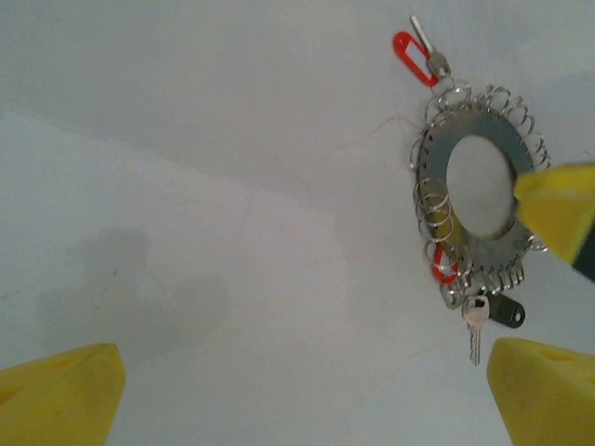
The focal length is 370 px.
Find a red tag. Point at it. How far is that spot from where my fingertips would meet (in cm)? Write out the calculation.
Where the fingertips would meet: at (304, 358), depth: about 9.4 cm
Red tag: at (410, 51), depth: about 27.1 cm
Forward = object depth - fingertip depth = 27.1 - 9.4 = 17.7 cm
Right of the fingertips: about 8.2 cm
Down from the fingertips: about -16.2 cm
Distance = sqrt(forward^2 + right^2 + down^2) = sqrt(17.7^2 + 8.2^2 + (-16.2)^2) = 25.4 cm
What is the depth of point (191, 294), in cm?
19.0
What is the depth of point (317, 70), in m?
0.234
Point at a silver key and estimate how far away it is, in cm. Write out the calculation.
Position in the image: (476, 306)
Opposite edges: (476, 295), (476, 365)
Apparent size = 365 - 295 = 70 px
Real size: about 5.4 cm
Distance from the camera = focal length * real size / apparent size = 370 * 5.4 / 70 = 28.5 cm
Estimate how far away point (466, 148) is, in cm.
29.2
